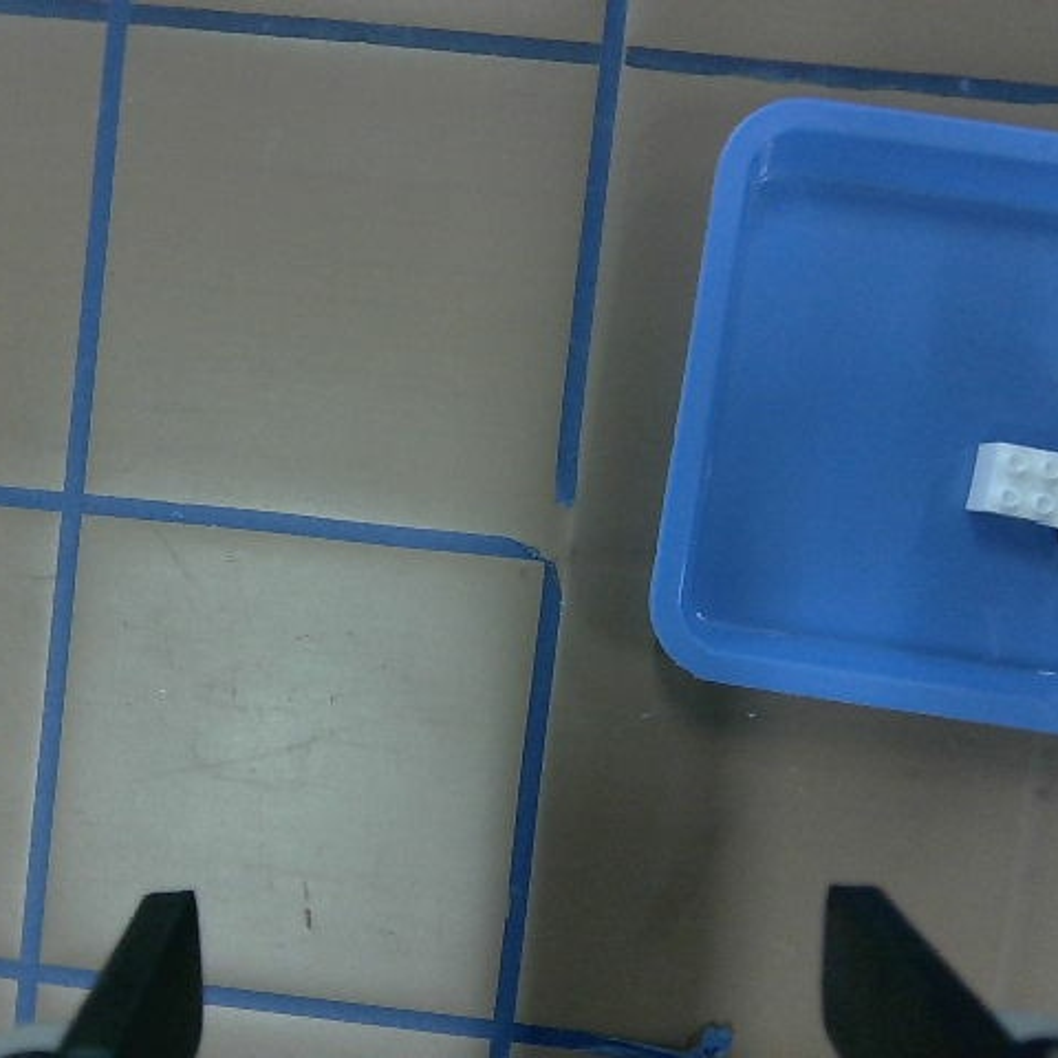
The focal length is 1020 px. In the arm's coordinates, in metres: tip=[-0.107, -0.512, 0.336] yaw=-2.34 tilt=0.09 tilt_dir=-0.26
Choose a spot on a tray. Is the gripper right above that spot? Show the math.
Tray: pixel (873, 444)
Where the gripper would land: (493, 627)
Gap right in the picture: about 0.183 m
Gap up in the picture: about 0.088 m
Picture right, in the arm's axes = (cos(yaw), sin(yaw)) = (cos(-2.34), sin(-2.34)) = (-0.696, -0.718)
Picture up, in the arm's axes = (-sin(yaw), cos(yaw)) = (0.718, -0.696)
Move = gap right * picture right + gap up * picture up = 0.183 * (-0.696, -0.718) + 0.088 * (0.718, -0.696) = (-0.064, -0.193) m
Goal = tip + move = (-0.107, -0.512) + (-0.064, -0.193) = (-0.171, -0.705) m
Distance to move = sqrt((-0.064)^2 + (-0.193)^2) = 0.203 m
Lined up (within 0.02 m)? 0.203 >= 0.02, so no
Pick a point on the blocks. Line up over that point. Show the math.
Blocks: pixel (1050, 486)
Where the gripper would land: (493, 627)
Gap right in the picture: about 0.256 m
Gap up in the picture: about 0.067 m
Picture right, in the arm's axes = (cos(yaw), sin(yaw)) = (cos(-2.34), sin(-2.34)) = (-0.696, -0.718)
Picture up, in the arm's axes = (-sin(yaw), cos(yaw)) = (0.718, -0.696)
Move = gap right * picture right + gap up * picture up = 0.256 * (-0.696, -0.718) + 0.067 * (0.718, -0.696) = (-0.130, -0.230) m
Goal = tip + move = (-0.107, -0.512) + (-0.130, -0.230) = (-0.237, -0.742) m
Distance to move = sqrt((-0.130)^2 + (-0.230)^2) = 0.264 m
Lined up already (within 0.02 m)? 0.264 >= 0.02, so no
